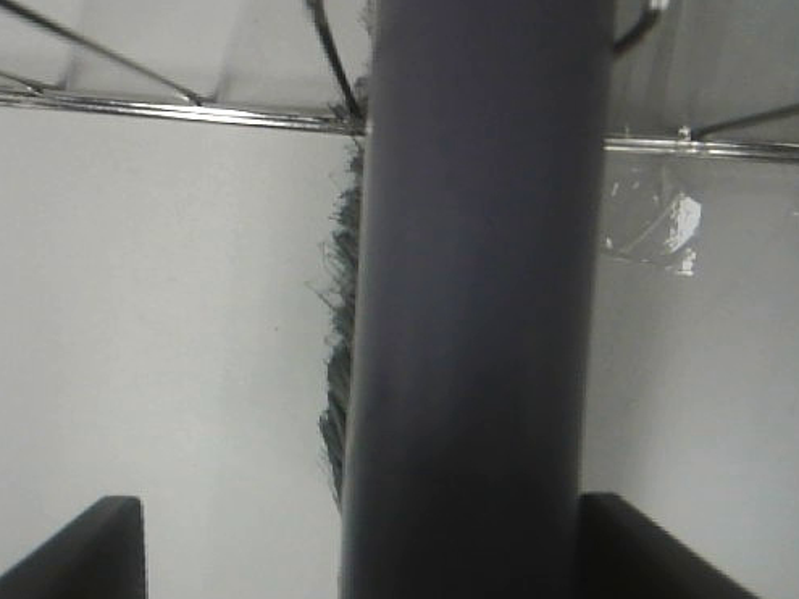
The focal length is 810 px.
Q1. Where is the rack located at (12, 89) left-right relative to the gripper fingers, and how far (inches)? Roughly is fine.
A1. left 3 inches

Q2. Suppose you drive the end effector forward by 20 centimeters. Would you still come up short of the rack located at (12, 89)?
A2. no

